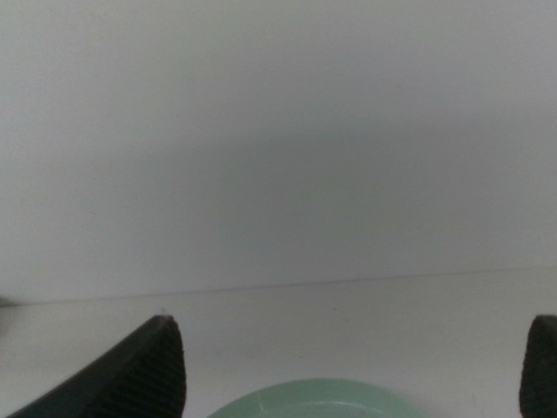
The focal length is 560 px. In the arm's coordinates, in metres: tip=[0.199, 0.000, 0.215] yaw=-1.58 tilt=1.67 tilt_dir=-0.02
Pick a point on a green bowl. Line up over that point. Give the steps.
Green bowl: pixel (311, 404)
Going straight down, the gripper lands: below the picture
Gap right in the picture ≈ -0.042 m
Gap up in the picture ≈ 0.283 m
Picture right, in the arm's axes = (cos(yaw), sin(yaw)) = (cos(-1.58), sin(-1.58)) = (-0.009, -1.000)
Picture up, in the arm's axes = (-sin(yaw), cos(yaw)) = (1.000, -0.009)
Move = gap right · picture right + gap up · picture up = -0.042 · (-0.009, -1.000) + 0.283 · (1.000, -0.009) = (0.283, 0.039) m
New position = tip + move = (0.199, 0.000) + (0.283, 0.039) = (0.482, 0.039) m
Distance to move = √(0.283² + 0.039²) = 0.286 m
Lined up before moving (within 0.02 m)? 0.286 ≥ 0.02, so no
